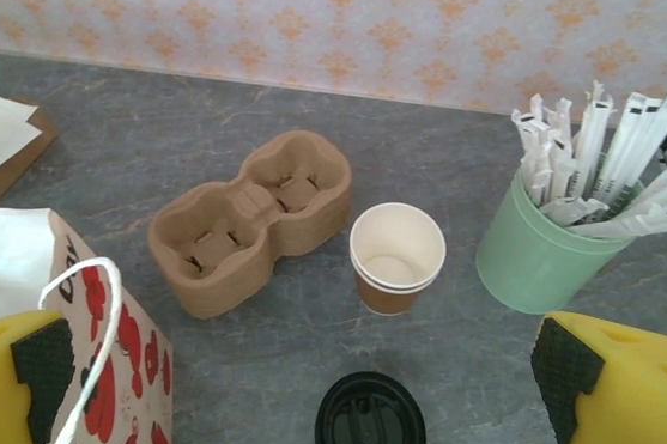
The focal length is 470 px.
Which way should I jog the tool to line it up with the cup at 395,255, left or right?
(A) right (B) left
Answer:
A
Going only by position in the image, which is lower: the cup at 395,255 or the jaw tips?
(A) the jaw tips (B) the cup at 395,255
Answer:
A
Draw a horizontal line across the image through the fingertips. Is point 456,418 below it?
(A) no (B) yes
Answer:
B
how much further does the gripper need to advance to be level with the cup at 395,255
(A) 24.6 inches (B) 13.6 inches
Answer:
B
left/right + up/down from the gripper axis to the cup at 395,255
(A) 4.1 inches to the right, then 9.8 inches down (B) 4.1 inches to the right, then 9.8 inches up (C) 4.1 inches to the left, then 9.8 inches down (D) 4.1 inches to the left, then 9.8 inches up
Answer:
A
